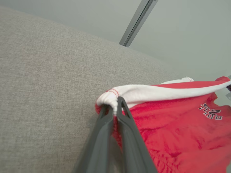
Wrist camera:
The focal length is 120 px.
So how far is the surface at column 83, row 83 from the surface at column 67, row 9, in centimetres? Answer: About 46.1 centimetres apart.
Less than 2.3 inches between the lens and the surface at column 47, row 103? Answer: nope
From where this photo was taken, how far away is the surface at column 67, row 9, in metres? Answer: Roughly 0.470 metres.
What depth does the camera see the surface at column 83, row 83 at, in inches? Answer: 6.0 inches, roughly.
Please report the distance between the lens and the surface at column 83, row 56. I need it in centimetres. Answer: 19.3 centimetres from the camera.
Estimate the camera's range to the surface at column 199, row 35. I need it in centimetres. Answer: Approximately 66.1 centimetres.
